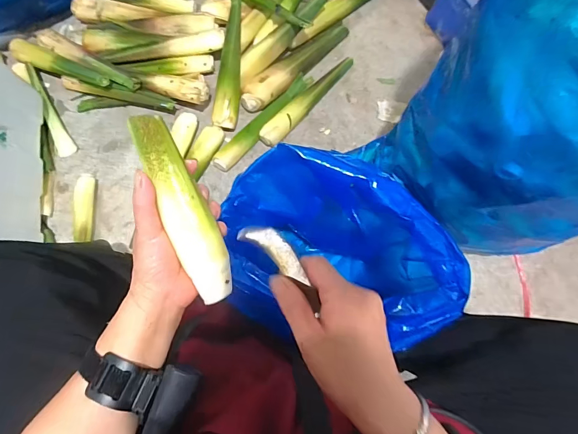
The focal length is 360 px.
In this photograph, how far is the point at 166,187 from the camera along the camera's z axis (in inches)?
11.91

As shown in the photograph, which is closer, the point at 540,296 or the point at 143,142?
the point at 143,142

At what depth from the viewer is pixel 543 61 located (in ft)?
1.39

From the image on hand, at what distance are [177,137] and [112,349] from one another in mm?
616

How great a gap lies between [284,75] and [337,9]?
241 mm

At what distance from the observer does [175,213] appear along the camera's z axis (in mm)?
308

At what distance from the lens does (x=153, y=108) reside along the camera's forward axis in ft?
2.85

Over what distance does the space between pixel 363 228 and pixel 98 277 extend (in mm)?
408

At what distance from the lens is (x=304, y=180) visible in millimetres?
545

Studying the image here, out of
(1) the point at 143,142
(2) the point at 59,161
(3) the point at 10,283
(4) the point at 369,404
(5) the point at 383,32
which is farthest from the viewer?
(5) the point at 383,32

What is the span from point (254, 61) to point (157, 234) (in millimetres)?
679

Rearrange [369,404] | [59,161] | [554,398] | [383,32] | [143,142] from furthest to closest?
[383,32] > [59,161] > [554,398] > [143,142] > [369,404]

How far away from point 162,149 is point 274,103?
60.9 cm

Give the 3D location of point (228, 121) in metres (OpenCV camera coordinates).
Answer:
(-0.146, -0.225, 0.821)

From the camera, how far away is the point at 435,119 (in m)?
0.58

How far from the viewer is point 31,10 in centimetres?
80.9

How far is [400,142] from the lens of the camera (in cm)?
70.6

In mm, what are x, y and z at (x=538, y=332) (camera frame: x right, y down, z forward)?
(283, 131, 447)

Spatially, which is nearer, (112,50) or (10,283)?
(10,283)

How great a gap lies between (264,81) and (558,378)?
73.3cm

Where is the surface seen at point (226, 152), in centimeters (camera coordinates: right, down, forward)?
(-14.9, -15.1, 81.0)

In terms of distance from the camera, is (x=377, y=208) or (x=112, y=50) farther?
(x=112, y=50)

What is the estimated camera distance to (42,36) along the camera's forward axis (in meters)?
0.83
